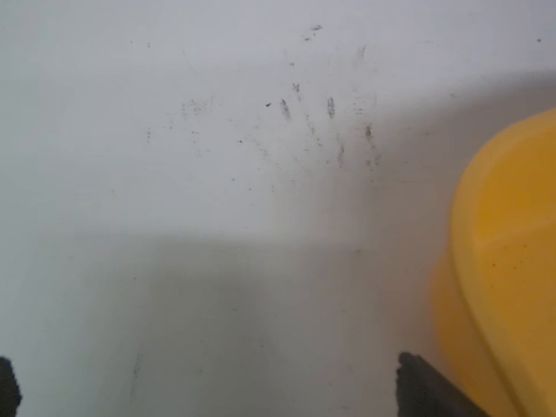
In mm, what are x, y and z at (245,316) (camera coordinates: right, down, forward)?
(-16, 44, 175)

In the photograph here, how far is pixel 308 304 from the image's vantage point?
176 mm

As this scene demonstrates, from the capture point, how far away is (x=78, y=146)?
0.215 metres

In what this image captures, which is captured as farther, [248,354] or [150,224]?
[150,224]

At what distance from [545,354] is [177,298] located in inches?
5.73

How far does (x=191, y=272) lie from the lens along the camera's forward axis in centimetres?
18.3

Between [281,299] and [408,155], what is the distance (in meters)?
0.095

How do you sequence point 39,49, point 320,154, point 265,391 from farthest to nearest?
1. point 39,49
2. point 320,154
3. point 265,391

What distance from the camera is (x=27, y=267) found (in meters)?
0.185

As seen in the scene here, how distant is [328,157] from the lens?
207 millimetres

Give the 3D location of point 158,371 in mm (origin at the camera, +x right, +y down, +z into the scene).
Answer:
(-52, 65, 166)

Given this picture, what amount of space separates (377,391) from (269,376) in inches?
1.63

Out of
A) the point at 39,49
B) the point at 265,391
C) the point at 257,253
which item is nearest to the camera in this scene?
the point at 265,391

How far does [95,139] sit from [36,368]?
0.394 ft

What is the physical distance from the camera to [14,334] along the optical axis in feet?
0.565

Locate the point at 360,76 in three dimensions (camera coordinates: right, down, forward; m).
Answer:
(0.047, -0.074, 0.228)

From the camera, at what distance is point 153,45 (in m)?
0.248

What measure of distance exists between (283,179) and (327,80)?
0.224 feet

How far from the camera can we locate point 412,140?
0.209 meters

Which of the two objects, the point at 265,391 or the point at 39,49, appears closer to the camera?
the point at 265,391

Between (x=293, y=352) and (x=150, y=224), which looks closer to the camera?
(x=293, y=352)

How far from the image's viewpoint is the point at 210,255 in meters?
0.186

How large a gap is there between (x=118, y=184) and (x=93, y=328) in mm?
72
